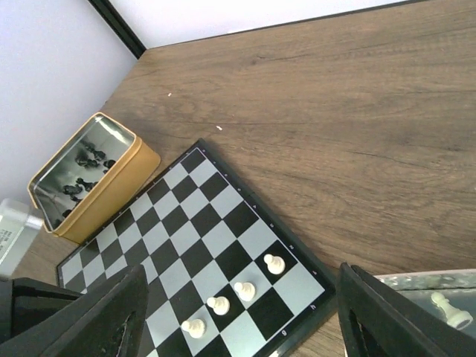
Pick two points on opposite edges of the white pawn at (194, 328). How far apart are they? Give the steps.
Actual size ≈ 2.2 cm
Edge pixels: (182, 328), (205, 328)
Size in pixels = 205 − 182 = 23 px
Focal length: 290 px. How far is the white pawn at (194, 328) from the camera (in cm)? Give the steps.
Depth = focal length × actual size / size in pixels = 290 × 2.2 / 23 = 27.7 cm
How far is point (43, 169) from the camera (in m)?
0.510
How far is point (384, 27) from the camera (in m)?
0.397
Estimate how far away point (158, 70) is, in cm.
64.6
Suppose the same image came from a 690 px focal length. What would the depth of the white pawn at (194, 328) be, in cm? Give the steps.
Depth = focal length × actual size / size in pixels = 690 × 2.2 / 23 = 66.0 cm
